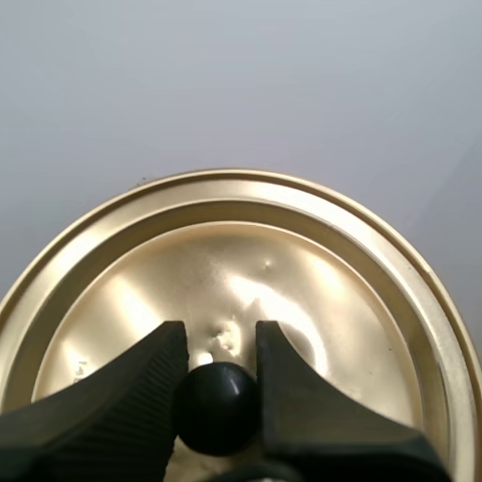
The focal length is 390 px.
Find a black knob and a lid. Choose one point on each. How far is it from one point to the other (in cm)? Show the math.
Black knob: at (217, 404), depth ≈ 11.1 cm
Lid: at (219, 251), depth ≈ 15.0 cm
Offset across the image ≈ 4.3 cm
Depth offset = 15.0 − 11.1 = 3.9 cm
Total distance = √(offset across the image² + depth offset²) = √(4.3² + 3.9²) = 5.8 cm
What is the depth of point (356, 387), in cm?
13.8
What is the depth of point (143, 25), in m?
0.25
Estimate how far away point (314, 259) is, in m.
0.15
